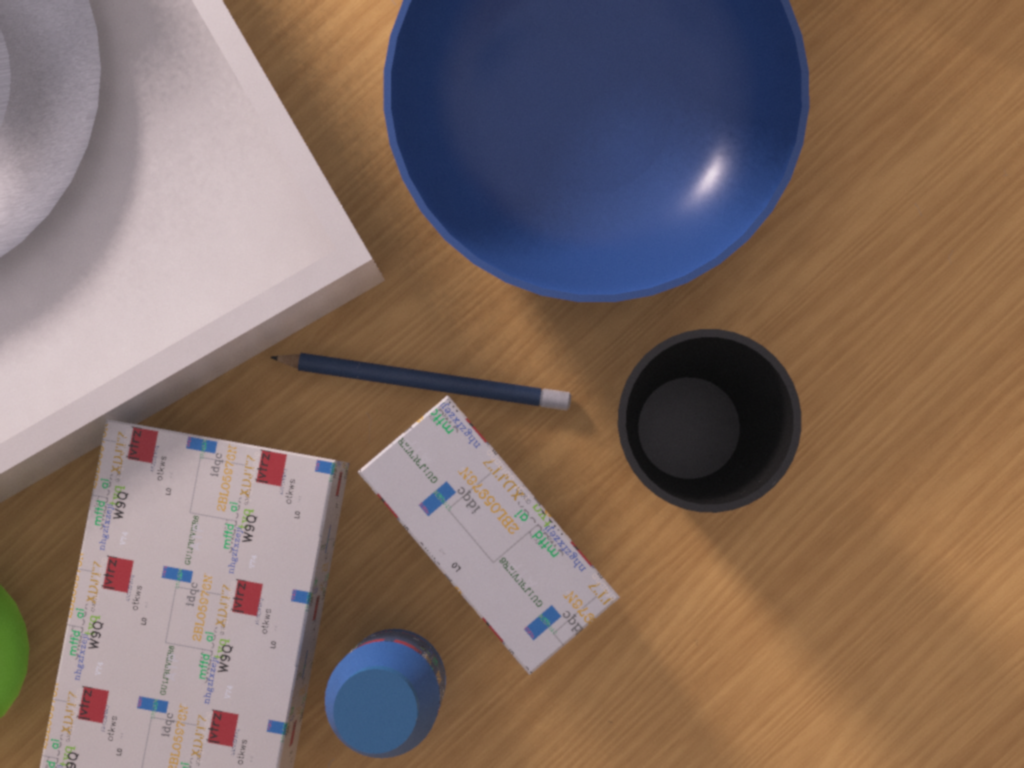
line length the surface at (592, 161) to the bottle located at (386, 693) = 250 mm
line length the cup located at (709, 420) to the surface at (525, 36) = 179 mm
line length the pen located at (427, 380) to the box located at (488, 535) = 177 mm
line length the surface at (651, 265) to the surface at (878, 721) = 211 mm
line length the surface at (96, 31) to the surface at (380, 381) = 186 mm
